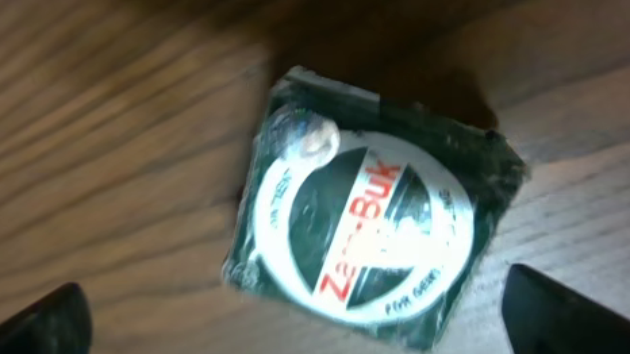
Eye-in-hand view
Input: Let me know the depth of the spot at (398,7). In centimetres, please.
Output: 11.5 cm
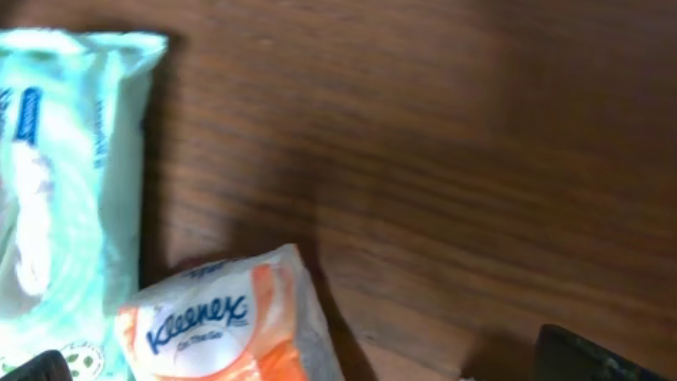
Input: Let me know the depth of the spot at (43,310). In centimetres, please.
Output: 11.5 cm
